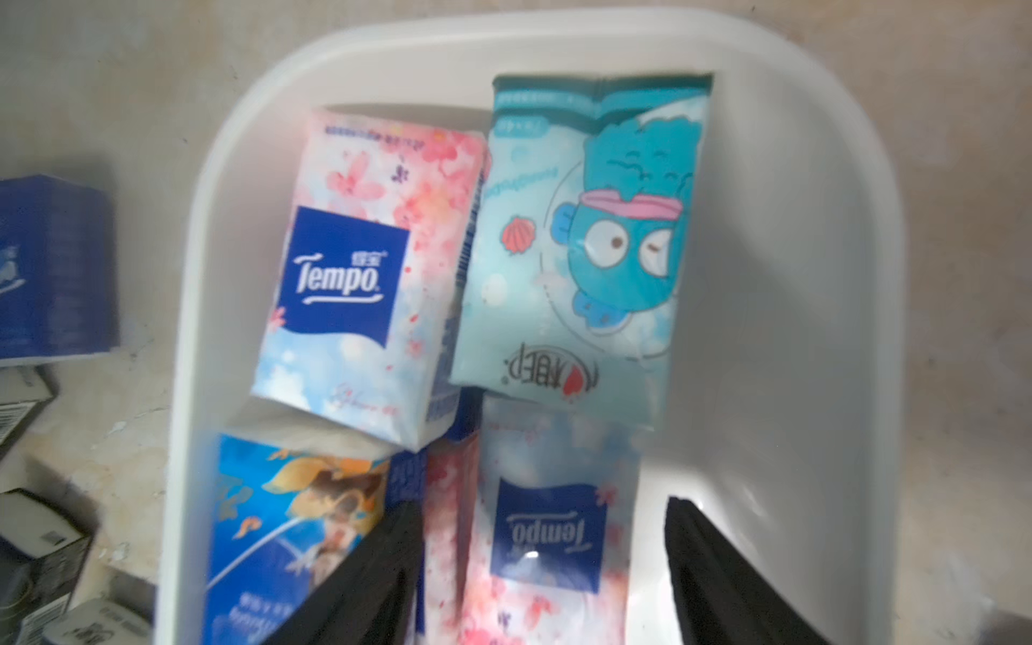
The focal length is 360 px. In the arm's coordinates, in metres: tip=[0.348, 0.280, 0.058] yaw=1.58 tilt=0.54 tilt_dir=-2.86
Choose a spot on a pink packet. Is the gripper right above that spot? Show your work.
Pink packet: at (549, 536)
Where the gripper would land: (536, 502)
Error right in the image ≈ 0.004 m
Error up in the image ≈ -0.009 m
Image right, in the arm's axes = (cos(yaw), sin(yaw)) = (cos(1.58), sin(1.58)) = (-0.009, 1.000)
Image up, in the arm's axes = (-sin(yaw), cos(yaw)) = (-1.000, -0.009)
Move = error right * image right + error up * image up = 0.004 * (-0.009, 1.000) + (-0.009) * (-1.000, -0.009) = (0.009, 0.004) m
New position = tip + move = (0.348, 0.280) + (0.009, 0.004) = (0.357, 0.284) m
Length of the move = sqrt(0.009^2 + 0.004^2) = 0.010 m
Lined up (within 0.02 m)? 0.010 < 0.02, so yes
